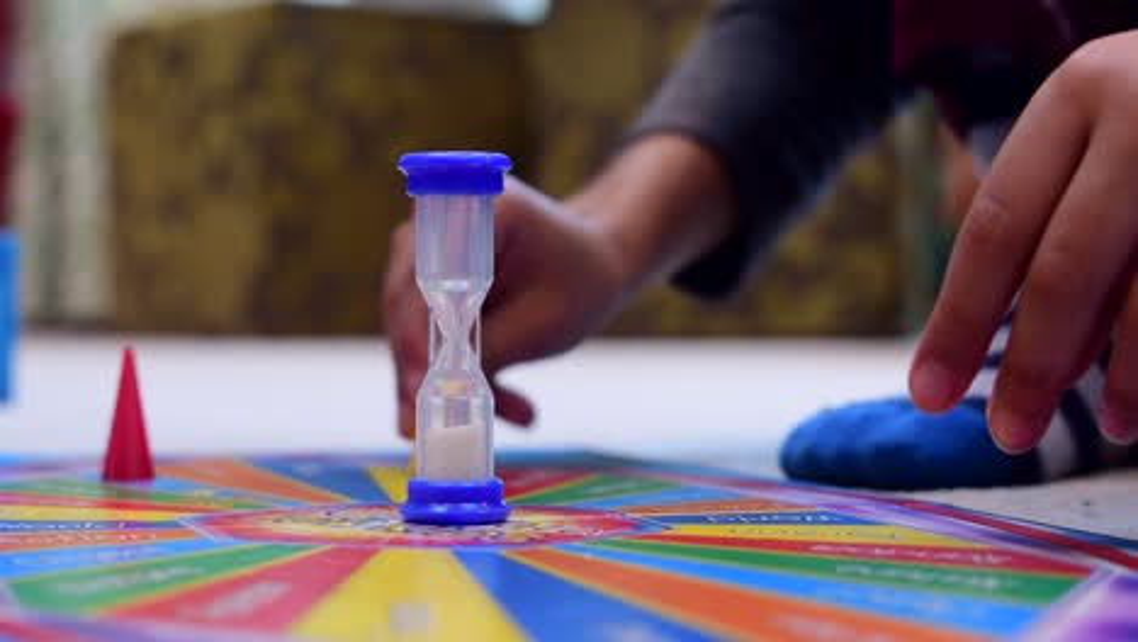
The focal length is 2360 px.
Depth check: which is nearer the camera, the hourglass sand timer or the blue sock? Answer: the hourglass sand timer
camera to the spot at (1029, 18) distance pls
(in m) Answer: 0.675 metres
Which of the spot at (640, 227) and the spot at (1061, 159) is the camera farther from? Answer: the spot at (640, 227)
Has the spot at (1122, 404) got more than 0.8 metres of space between it and the camera? Return a boolean. Answer: false
Give the 3D distance separating the hourglass sand timer @ (453, 336) and the blue sock @ (944, 441). (in m) Answer: 0.184 metres
How far does the spot at (640, 227) sit from the spot at (1122, 404), in m? Answer: 0.277 metres
